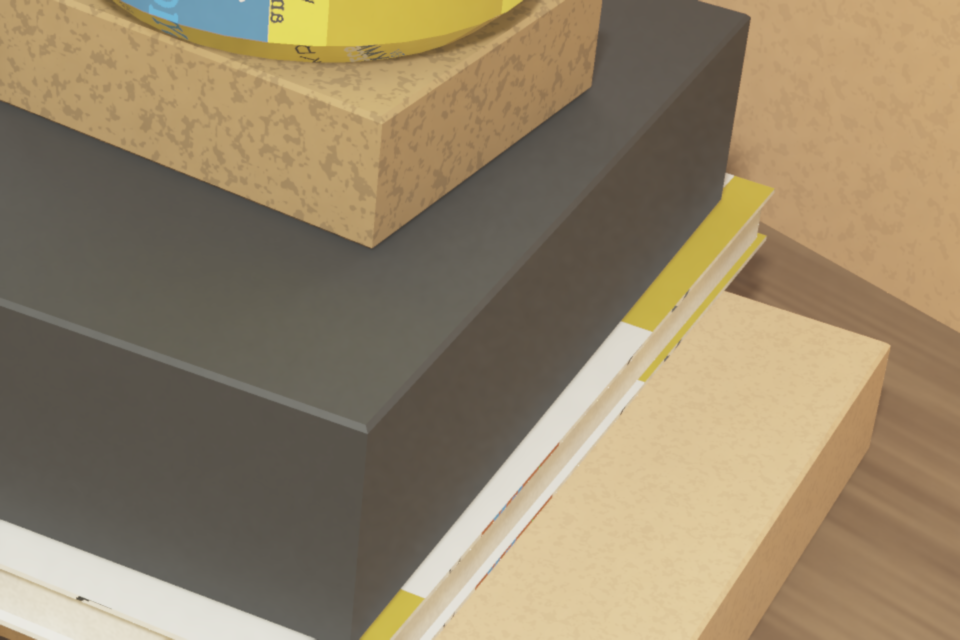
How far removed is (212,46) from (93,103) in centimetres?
2.8

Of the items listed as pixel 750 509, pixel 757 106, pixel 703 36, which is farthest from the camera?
pixel 757 106

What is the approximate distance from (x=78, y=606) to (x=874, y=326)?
0.22 metres

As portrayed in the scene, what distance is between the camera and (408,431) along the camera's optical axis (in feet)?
1.28

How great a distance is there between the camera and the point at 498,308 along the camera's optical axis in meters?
0.41

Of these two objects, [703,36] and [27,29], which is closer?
[27,29]

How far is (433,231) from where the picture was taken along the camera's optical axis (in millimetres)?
421

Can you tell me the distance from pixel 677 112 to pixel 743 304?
0.184ft

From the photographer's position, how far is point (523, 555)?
1.446 feet

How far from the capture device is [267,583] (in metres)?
0.40

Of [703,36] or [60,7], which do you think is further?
[703,36]

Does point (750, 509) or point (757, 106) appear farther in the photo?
point (757, 106)

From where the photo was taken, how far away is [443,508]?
16.41 inches

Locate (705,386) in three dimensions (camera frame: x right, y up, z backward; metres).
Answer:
(0.042, -0.012, -0.489)

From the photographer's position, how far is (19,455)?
15.99 inches

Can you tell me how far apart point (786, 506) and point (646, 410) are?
1.34 inches

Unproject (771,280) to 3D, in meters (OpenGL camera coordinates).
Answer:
(0.064, 0.009, -0.573)

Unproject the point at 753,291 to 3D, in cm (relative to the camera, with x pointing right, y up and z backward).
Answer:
(5.9, 0.6, -56.9)

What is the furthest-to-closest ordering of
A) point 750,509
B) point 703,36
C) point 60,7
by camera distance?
point 703,36
point 750,509
point 60,7

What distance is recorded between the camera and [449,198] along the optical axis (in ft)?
1.41

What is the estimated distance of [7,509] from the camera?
0.41 meters

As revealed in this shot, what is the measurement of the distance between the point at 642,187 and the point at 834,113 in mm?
114

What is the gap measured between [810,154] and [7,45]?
207mm
